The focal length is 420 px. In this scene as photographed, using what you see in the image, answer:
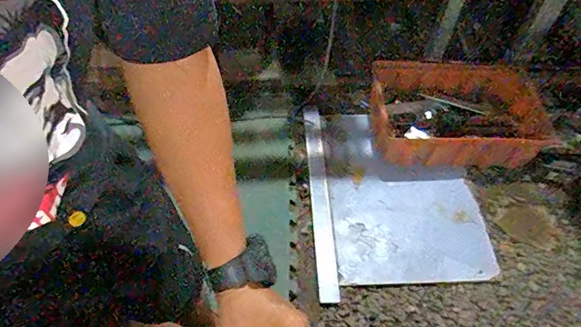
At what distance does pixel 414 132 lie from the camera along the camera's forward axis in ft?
4.996

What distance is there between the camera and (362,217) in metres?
1.370

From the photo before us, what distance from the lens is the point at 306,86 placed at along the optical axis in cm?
162.2

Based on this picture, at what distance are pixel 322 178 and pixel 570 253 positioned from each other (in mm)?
792

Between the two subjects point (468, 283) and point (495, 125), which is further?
point (495, 125)

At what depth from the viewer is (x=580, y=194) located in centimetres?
138.6

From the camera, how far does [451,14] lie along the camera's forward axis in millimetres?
1352

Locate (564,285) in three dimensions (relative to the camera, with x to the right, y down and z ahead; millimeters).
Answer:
(807, 360, 1261)

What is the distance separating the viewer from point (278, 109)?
159.1cm

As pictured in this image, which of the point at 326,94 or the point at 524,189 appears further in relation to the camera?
the point at 326,94

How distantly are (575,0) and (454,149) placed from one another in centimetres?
61.6

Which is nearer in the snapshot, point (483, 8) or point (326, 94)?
point (483, 8)

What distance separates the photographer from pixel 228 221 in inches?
16.14

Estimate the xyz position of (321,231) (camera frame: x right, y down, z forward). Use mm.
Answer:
(99, 219, 1358)

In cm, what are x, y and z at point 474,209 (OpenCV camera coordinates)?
(59.9, 15.1, 138.9)

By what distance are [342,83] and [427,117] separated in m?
0.335

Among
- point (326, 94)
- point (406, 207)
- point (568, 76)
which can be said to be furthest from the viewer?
point (326, 94)

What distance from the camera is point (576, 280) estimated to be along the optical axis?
1.268 metres

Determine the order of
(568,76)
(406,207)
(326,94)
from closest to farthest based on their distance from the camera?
1. (568,76)
2. (406,207)
3. (326,94)

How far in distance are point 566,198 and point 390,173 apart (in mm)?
560

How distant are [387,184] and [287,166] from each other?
35.1 cm

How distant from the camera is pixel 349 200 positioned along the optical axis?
140.1 centimetres

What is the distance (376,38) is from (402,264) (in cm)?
80.4
